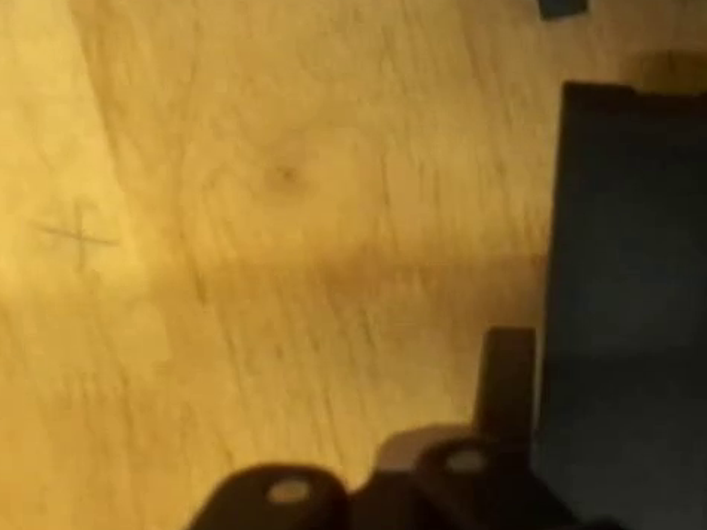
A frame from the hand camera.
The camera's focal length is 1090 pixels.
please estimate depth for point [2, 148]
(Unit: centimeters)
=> roughly 22.6 centimeters
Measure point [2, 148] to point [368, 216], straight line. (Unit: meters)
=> roughly 0.072 meters
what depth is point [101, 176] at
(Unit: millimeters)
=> roughly 223 millimeters
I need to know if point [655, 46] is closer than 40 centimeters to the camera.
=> yes
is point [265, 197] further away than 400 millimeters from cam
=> no
